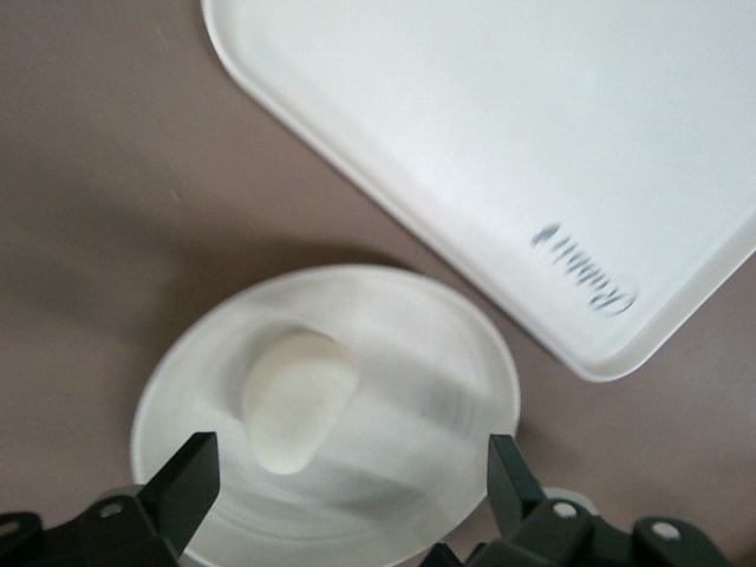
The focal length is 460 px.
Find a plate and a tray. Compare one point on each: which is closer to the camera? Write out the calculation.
Plate: at (395, 477), depth ≈ 27.2 cm
Tray: at (565, 144), depth ≈ 21.9 cm
Depths: 21.9 < 27.2
Closer: tray
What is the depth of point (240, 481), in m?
0.24
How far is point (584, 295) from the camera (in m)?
0.26
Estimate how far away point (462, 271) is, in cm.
23.3
